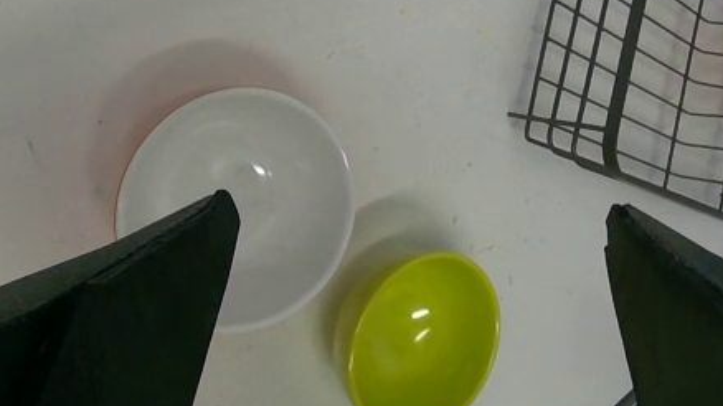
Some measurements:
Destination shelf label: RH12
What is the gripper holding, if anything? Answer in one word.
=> Nothing
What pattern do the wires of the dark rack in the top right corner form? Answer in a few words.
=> A grid pattern
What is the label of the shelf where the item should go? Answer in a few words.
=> RH12
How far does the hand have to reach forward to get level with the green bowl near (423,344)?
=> Roughly 8.5 cm.
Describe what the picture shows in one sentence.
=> Two dark gripper fingers are open above a white surface with a white bowl, a yellow-green bowl and part of a dark wire rack.
